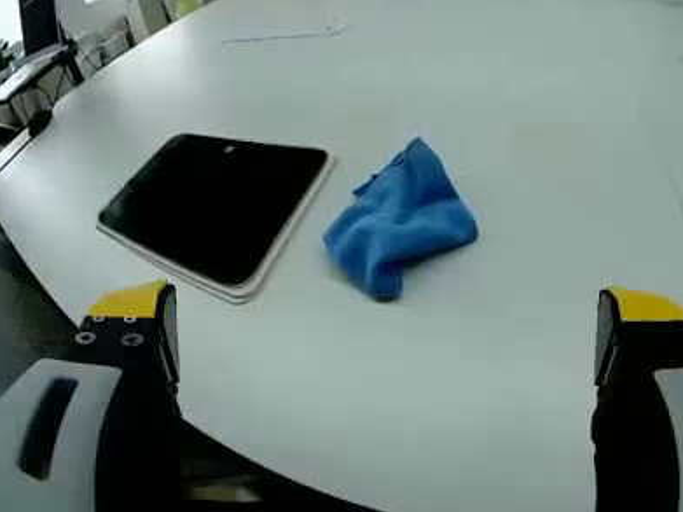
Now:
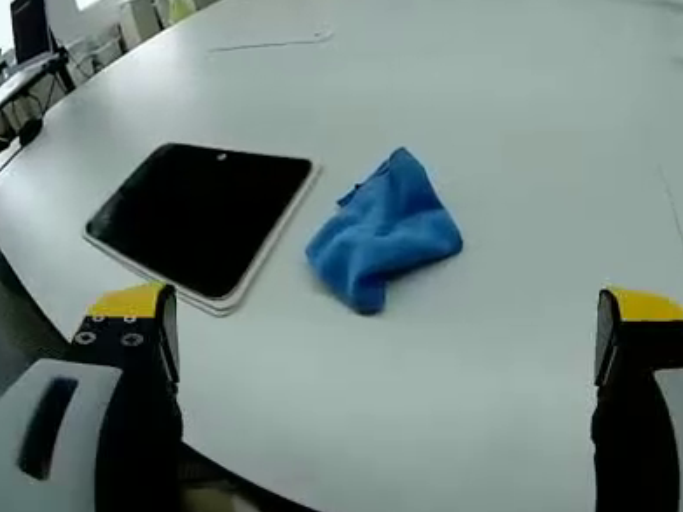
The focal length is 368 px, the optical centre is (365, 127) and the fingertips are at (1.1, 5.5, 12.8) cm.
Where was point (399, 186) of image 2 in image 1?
[415, 176]
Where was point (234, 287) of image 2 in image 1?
[252, 275]
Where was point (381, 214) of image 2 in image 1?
[398, 203]
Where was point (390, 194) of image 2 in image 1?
[407, 184]
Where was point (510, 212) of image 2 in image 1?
[523, 203]
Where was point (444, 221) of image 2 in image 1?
[460, 210]
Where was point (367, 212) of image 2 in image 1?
[384, 201]
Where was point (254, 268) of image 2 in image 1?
[271, 256]
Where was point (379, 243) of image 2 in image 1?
[397, 231]
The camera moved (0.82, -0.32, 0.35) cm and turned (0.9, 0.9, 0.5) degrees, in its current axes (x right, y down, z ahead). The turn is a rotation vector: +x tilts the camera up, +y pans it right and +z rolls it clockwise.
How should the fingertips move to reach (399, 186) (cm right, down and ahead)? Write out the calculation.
Match in image 1: (415, 176)
Lens distortion: small
With the camera's turn undone = (415, 176) rotated by (-0.9, -0.9, -0.5) degrees = (410, 181)
Parallax in x = 410 - 399 = 11 px
Pixels from centre = 410 - 365 = 45 px
Depth = (focal length * move right - pixels from centre * move ahead) / parallax = (368 * 0.82 - 45 * 0.35) / 11 = (301.76 - 15.75) / 11 = 286.01 / 11 = 26.0 cm
Right of the camera = (x - centre x) * depth / focal length = (399 - 365) * 26.0 / 368 = 2.4 cm
Down from the camera = (y - centre y) * depth / focal length = (186 - 127) * 26.0 / 368 = 4.2 cm
From the fingertips = (right, down, depth) - fingertips = (2.4, 4.2, 26.0) - (1.1, 5.5, 12.8) = (1.3, -1.3, 13.2) cm
Between the fingers? no
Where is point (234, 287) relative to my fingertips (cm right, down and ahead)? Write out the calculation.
Match in image 1: (252, 275)
Lens distortion: too large to triangulate
Estimated depth: about 22.4 cm
Right of the camera: about -9.0 cm
Down from the camera: about 11.0 cm
From the fingertips = (right, down, depth) - fingertips = (-9.0, 11.0, 22.4) - (1.1, 5.5, 12.8) = (-10.1, 5.5, 9.6) cm
Between the fingers? no
